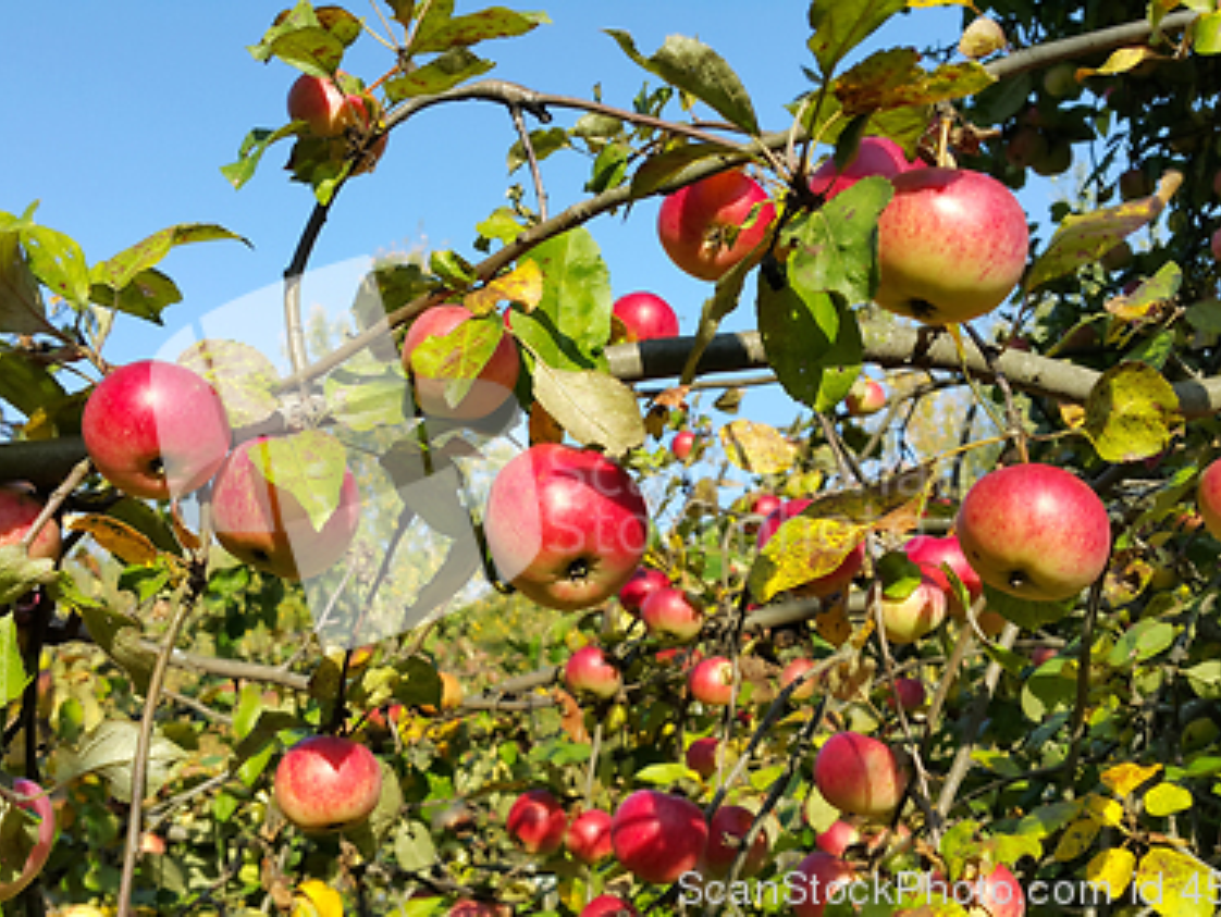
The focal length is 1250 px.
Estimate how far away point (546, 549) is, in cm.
48.3
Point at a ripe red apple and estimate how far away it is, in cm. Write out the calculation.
Position in the image: (566, 527)
Opposite edges: (510, 461), (618, 589)
Span in the image = sqrt((618 - 510)^2 + (589 - 461)^2) = 167 px
Physical span: about 6.5 cm
Depth = focal length * physical span / span in the image = 1250 * 6.5 / 167 = 48.7 cm
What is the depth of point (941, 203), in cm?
43.5
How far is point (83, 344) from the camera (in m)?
0.484
